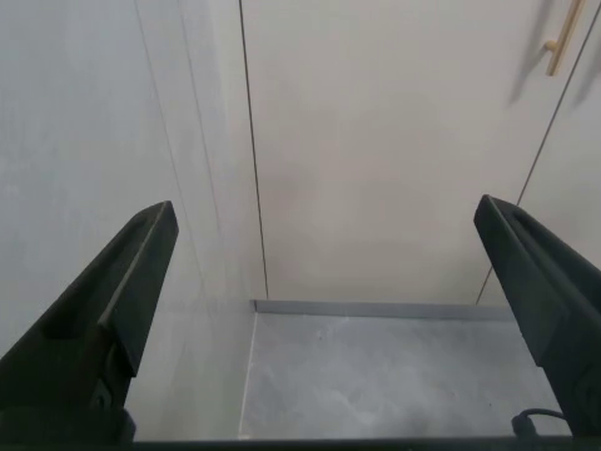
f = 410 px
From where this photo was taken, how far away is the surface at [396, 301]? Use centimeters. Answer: 77.7 cm
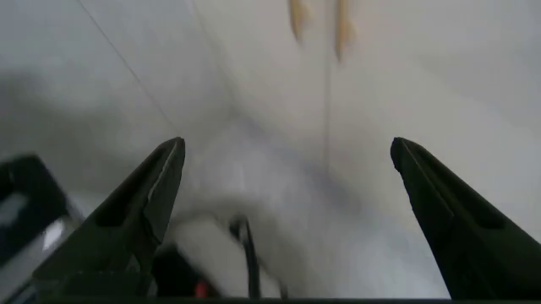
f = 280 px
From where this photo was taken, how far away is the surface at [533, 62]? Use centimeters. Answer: 25.2 cm
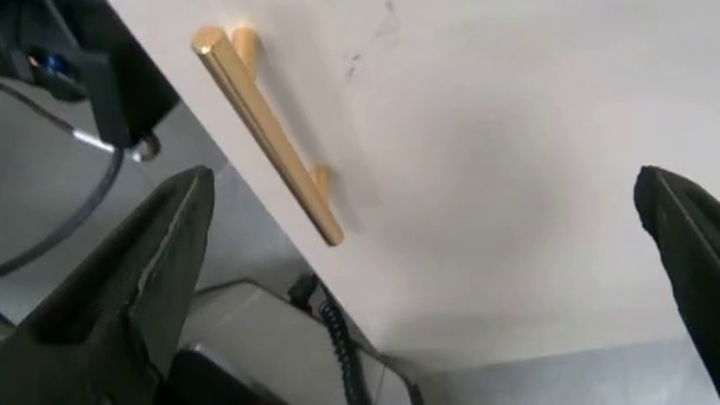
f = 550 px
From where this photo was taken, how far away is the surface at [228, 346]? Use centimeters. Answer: 82.9 cm
